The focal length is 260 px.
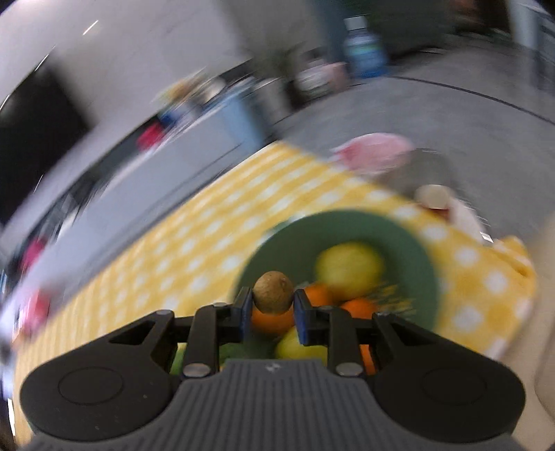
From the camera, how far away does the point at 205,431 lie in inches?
1.55

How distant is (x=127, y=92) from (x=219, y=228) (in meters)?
1.61

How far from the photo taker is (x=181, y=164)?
1606mm

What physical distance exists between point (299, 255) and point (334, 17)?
2483 millimetres

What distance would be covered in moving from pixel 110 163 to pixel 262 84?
4.068ft

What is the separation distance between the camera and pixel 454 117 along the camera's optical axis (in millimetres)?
1088

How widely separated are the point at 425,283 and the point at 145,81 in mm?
1929

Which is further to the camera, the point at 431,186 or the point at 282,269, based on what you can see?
the point at 431,186

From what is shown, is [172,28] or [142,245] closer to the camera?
[142,245]

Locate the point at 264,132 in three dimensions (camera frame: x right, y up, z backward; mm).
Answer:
(-64, 627, -1535)

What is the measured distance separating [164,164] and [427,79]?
81.19 inches

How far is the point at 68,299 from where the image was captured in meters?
1.40

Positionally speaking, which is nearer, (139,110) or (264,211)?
(264,211)

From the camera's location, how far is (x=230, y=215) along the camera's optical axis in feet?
1.58

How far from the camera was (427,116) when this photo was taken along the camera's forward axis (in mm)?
1178

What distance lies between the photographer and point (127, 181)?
147.7cm

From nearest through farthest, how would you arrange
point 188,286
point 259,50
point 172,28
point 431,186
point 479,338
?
point 479,338 → point 188,286 → point 431,186 → point 172,28 → point 259,50

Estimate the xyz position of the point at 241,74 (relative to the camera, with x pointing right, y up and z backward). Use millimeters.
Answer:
(-248, 1215, -1711)

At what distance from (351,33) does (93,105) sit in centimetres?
228.8

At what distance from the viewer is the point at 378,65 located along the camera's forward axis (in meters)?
1.77

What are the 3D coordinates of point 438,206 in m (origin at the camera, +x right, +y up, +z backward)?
(0.348, 0.056, -0.470)

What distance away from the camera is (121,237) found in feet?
5.17

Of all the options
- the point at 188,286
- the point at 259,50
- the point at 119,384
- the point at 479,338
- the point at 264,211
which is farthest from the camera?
the point at 259,50
